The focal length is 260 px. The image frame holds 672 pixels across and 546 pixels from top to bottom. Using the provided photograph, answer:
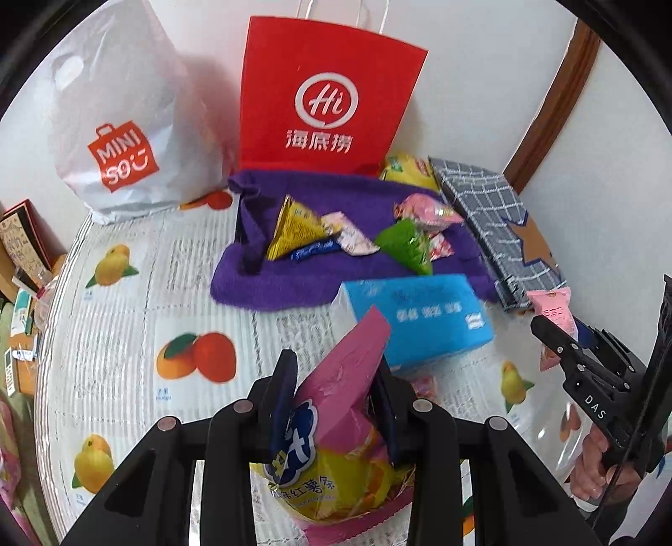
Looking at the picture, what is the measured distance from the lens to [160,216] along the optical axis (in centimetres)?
29.9

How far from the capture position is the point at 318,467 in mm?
67

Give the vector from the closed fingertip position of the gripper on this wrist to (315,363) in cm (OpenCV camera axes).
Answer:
(-1.5, 3.3, 10.7)

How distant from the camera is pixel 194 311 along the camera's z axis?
0.785ft

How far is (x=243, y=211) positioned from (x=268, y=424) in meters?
0.263

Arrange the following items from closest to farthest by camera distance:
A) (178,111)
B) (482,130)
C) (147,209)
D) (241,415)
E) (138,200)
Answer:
1. (241,415)
2. (178,111)
3. (138,200)
4. (147,209)
5. (482,130)

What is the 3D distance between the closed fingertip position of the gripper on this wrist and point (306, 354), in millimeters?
117

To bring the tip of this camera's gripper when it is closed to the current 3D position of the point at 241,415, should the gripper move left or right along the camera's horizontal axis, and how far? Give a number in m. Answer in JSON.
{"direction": "left", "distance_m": 0.028}

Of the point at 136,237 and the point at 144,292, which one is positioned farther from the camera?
the point at 136,237

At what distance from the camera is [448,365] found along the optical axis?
26.5 cm

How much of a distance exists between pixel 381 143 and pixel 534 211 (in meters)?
0.521

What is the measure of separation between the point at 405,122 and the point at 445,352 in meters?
0.442

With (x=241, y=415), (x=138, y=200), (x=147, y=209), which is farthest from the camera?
(x=147, y=209)

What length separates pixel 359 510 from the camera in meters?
0.064

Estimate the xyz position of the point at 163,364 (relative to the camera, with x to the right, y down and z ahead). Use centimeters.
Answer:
(-15.9, 6.9, 20.1)

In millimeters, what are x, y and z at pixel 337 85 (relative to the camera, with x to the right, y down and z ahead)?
(7, -263, 253)

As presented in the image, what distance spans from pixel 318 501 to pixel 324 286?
20.0cm

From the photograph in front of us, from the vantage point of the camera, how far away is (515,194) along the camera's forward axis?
0.463m

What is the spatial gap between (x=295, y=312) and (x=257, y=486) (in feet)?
0.571

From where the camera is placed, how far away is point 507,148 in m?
0.487

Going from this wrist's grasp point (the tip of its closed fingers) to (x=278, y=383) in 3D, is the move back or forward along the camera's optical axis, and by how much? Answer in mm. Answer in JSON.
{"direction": "back", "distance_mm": 42}

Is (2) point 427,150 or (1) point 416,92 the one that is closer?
(1) point 416,92

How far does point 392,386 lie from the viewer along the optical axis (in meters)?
0.089

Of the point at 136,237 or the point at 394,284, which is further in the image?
the point at 136,237

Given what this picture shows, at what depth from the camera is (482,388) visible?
25.5 cm

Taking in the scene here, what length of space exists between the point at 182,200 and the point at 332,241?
22.7 centimetres

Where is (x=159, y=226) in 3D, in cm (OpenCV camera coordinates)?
(-23.5, -8.9, 28.9)
